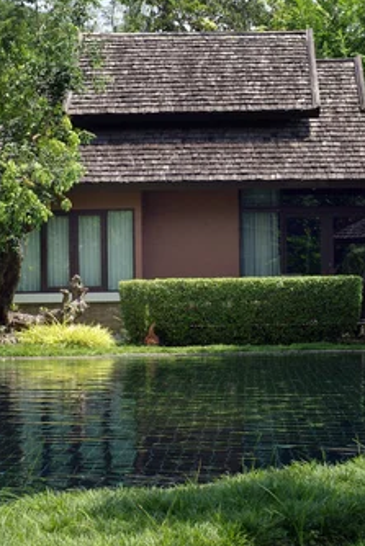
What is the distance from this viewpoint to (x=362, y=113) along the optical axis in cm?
2886

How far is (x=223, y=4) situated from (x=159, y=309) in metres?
34.2

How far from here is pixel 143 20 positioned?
54548 millimetres

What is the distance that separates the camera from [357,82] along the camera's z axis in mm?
29984

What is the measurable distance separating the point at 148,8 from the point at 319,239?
30.1m

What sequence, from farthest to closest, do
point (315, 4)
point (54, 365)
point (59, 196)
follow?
point (315, 4)
point (59, 196)
point (54, 365)

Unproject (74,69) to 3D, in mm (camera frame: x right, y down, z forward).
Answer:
(-2227, -4192, 24870)

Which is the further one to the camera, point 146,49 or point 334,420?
point 146,49

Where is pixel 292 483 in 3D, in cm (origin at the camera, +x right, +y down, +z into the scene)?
(74, 142, 834)

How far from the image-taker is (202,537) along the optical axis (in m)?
6.98

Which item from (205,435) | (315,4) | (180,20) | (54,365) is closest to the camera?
(205,435)

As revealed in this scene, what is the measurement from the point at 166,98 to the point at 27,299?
5730 mm

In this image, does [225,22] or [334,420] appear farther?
[225,22]

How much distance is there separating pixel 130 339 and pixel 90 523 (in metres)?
17.5

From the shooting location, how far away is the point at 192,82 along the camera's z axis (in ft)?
95.7

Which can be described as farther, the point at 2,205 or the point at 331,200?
the point at 331,200

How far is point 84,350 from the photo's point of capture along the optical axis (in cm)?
2329

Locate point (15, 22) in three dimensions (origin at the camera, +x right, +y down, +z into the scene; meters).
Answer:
(-3.35, -5.03, 24.17)

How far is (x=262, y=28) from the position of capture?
163 feet

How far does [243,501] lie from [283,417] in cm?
557

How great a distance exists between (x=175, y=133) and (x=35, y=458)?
18.2 m

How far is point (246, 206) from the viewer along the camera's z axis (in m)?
27.9

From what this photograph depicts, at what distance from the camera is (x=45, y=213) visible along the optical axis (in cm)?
2292
